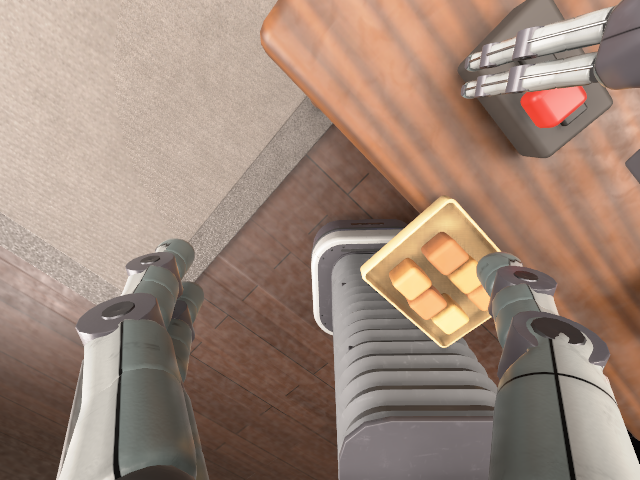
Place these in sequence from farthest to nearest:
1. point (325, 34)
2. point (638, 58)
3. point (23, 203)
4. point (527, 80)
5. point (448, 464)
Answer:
point (23, 203) > point (448, 464) > point (325, 34) > point (527, 80) > point (638, 58)

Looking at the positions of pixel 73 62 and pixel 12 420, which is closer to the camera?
pixel 73 62

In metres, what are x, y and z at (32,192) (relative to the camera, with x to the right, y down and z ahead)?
(-1.288, -0.213, 1.182)

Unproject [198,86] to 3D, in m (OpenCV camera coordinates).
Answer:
(-0.467, -0.590, 1.013)

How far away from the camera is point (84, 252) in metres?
1.290

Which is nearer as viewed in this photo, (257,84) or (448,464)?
(448,464)

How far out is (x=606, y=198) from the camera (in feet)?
1.313

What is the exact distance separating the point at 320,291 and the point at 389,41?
877mm

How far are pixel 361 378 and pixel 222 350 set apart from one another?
1.286 m

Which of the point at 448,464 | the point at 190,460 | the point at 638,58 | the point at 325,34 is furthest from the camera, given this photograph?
the point at 448,464

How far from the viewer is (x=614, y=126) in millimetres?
363

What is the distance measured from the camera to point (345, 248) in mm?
1001

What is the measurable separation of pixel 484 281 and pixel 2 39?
5.517 feet

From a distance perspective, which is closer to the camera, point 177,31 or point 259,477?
point 177,31

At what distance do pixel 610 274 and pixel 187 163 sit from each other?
131.1 centimetres

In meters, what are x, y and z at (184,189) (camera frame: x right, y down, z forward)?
(-0.598, -0.223, 1.164)

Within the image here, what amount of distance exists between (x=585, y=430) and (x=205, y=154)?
1.248 meters

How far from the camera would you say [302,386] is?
163.3 centimetres

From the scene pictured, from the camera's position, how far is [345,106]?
36.0 cm

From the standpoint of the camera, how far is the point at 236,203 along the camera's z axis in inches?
46.76

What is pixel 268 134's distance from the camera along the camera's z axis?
3.521 ft

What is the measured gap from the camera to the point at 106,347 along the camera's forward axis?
59mm

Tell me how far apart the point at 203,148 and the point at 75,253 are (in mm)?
864
